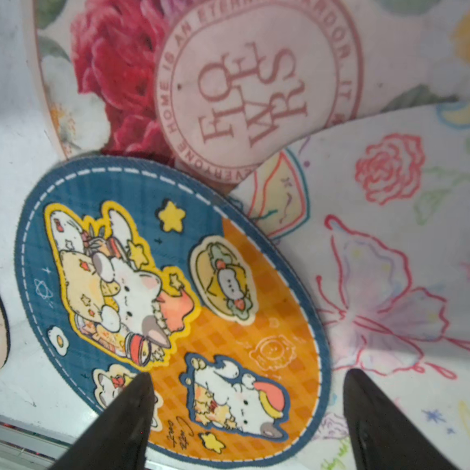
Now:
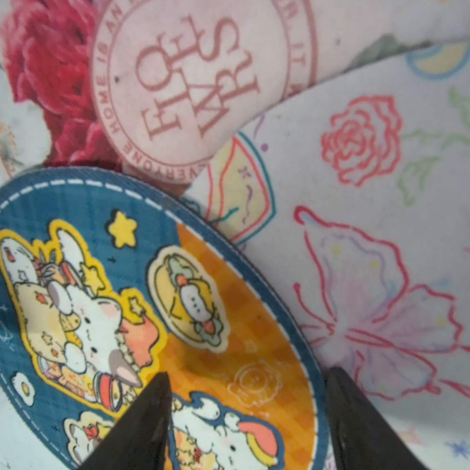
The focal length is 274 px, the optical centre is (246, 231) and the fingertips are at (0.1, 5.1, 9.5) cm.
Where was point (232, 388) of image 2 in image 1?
[253, 354]
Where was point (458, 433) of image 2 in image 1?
[433, 404]
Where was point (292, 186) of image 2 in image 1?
[326, 198]
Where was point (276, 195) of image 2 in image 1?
[312, 204]
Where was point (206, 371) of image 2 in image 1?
[232, 339]
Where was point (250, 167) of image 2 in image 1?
[291, 178]
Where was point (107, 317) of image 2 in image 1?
[146, 288]
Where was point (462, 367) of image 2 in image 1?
[443, 354]
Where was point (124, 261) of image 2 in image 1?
[169, 243]
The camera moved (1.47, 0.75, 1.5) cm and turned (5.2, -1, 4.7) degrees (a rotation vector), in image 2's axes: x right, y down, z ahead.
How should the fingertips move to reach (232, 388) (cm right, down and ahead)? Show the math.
In image 1: (253, 354)
Lens distortion: small
Corrected for the turn = (253, 354) rotated by (-5.2, 1, -4.7) degrees = (270, 384)
Disparity in x = 270 - 232 = 38 px
Pixels from centre = 270 - 246 = 24 px
Depth = (focal length · move right - pixels from centre · move ahead) / disparity = (274 · 1.47 - 24 · 1.5) / 38 = (402.78 - 36) / 38 = 366.78 / 38 = 9.7 cm
Right of the camera ≈ -0.5 cm
Down from the camera ≈ 5.2 cm
From the fingertips = (right, down, depth) - fingertips = (-0.5, 5.2, 9.7) - (0.1, 5.1, 9.5) = (-0.6, 0.1, 0.2) cm
Between the fingers? yes
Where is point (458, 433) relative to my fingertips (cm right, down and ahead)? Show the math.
In image 1: (433, 404)
Lens distortion: small, but non-square pixels can throw off triangulation
Depth ≈ 8.8 cm
Right of the camera ≈ 6.8 cm
Down from the camera ≈ 6.0 cm
From the fingertips = (right, down, depth) - fingertips = (6.8, 6.0, 8.8) - (0.1, 5.1, 9.5) = (6.7, 0.9, -0.7) cm
Between the fingers? no
